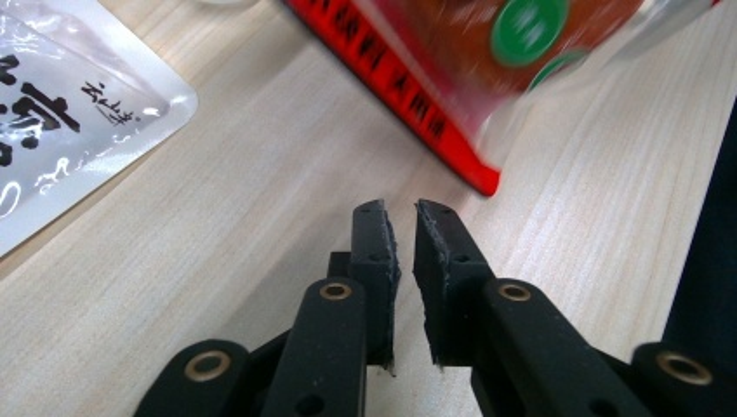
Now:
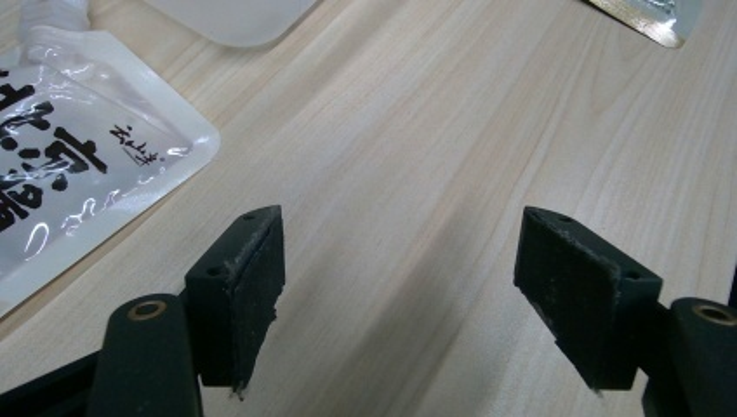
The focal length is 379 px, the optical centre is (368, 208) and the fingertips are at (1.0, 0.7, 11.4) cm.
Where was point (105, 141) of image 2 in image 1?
[76, 99]
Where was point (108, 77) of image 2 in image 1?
[77, 31]
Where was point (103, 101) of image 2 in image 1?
[72, 56]
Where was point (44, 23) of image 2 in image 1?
out of view
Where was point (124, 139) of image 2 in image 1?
[96, 97]
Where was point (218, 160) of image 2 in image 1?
[195, 121]
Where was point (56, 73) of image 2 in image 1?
[20, 25]
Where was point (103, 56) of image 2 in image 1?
[70, 8]
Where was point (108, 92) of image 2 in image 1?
[77, 47]
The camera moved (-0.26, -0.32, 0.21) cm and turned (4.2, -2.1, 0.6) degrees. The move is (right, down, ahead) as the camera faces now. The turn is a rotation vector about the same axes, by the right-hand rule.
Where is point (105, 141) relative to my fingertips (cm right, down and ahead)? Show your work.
Match in image 1: (76, 99)
Lens distortion: small
Corrected for the turn = (76, 99) rotated by (-4.2, 2.1, -0.6) degrees = (101, 134)
Disparity in y = 134 - 141 = -7 px, too small to triangulate
Depth by eye ≈ 12.7 cm
Right of the camera = (x - centre x) · depth / focal length = (105 - 368) · 12.7 / 379 = -8.8 cm
Down from the camera = (y - centre y) · depth / focal length = (141 - 208) · 12.7 / 379 = -2.2 cm
Offset = (right, down, depth) - fingertips = (-8.8, -2.2, 12.7) - (1.0, 0.7, 11.4) = (-9.8, -2.9, 1.3) cm
Between the fingers? no
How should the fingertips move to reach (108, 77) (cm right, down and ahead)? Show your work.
Match in image 1: (77, 31)
Lens distortion: small
Corrected for the turn = (77, 31) rotated by (-4.2, 2.1, -0.6) degrees = (105, 71)
Disparity in y = 71 - 77 = -6 px, too small to triangulate
Depth by eye ≈ 13.5 cm
Right of the camera = (x - centre x) · depth / focal length = (108 - 368) · 13.5 / 379 = -9.3 cm
Down from the camera = (y - centre y) · depth / focal length = (77 - 208) · 13.5 / 379 = -4.7 cm
Offset = (right, down, depth) - fingertips = (-9.3, -4.7, 13.5) - (1.0, 0.7, 11.4) = (-10.3, -5.4, 2.1) cm
Between the fingers? no
